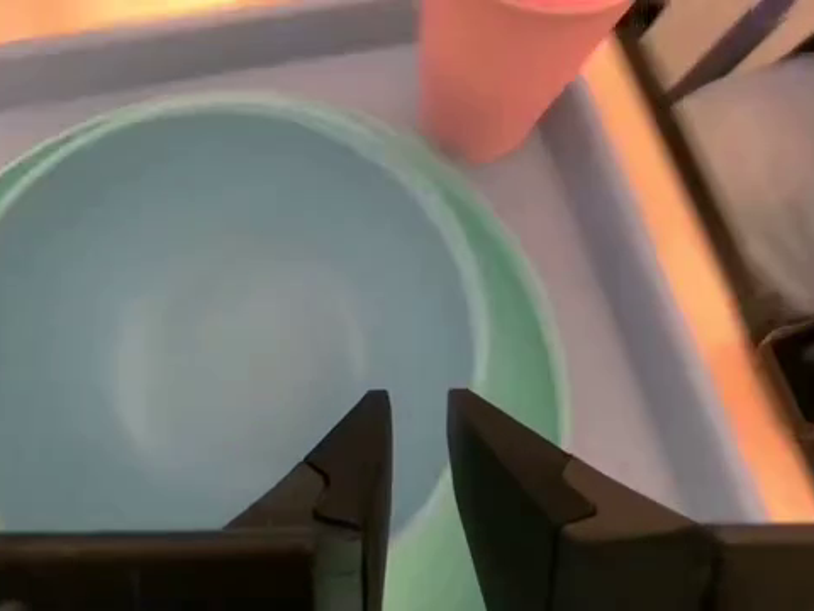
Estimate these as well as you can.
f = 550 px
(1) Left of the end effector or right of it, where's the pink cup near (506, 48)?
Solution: right
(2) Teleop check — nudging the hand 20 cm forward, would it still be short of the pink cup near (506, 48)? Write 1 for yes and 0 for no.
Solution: 0
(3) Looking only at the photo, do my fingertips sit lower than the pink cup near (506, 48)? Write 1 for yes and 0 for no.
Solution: 1
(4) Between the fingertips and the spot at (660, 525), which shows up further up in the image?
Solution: the fingertips
